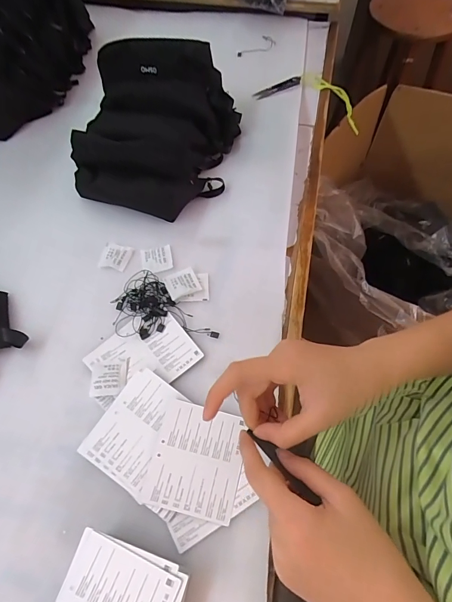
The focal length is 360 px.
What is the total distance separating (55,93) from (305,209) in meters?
0.501

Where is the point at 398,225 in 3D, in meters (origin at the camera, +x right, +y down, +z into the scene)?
(0.505, -0.222, 1.039)

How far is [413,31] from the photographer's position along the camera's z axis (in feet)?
3.502

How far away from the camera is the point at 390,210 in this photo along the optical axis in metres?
1.066

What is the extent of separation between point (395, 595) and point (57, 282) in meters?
0.466

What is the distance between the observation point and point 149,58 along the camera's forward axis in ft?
1.659

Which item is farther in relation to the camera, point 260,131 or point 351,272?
point 351,272

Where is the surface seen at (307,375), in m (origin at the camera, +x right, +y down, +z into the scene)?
(0.060, 0.054, 0.259)

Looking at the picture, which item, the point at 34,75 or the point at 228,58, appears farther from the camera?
the point at 228,58

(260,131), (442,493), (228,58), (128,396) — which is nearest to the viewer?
(442,493)

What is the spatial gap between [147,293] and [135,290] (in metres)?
0.017

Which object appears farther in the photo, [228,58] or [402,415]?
[228,58]

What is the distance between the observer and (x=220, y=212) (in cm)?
52.4

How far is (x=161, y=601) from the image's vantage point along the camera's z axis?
0.294 m

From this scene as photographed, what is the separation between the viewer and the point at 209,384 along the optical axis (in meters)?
0.404

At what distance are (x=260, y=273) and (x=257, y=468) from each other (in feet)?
0.902

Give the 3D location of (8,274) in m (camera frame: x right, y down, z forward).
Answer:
(-0.294, -0.036, 0.480)

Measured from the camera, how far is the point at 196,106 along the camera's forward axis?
51.8 cm

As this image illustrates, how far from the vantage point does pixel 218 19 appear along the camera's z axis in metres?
0.729

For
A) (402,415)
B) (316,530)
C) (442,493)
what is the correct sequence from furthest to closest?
1. (402,415)
2. (442,493)
3. (316,530)

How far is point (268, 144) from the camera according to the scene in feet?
1.900

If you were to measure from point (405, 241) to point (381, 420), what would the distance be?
2.878 ft

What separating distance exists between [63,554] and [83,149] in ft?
1.611
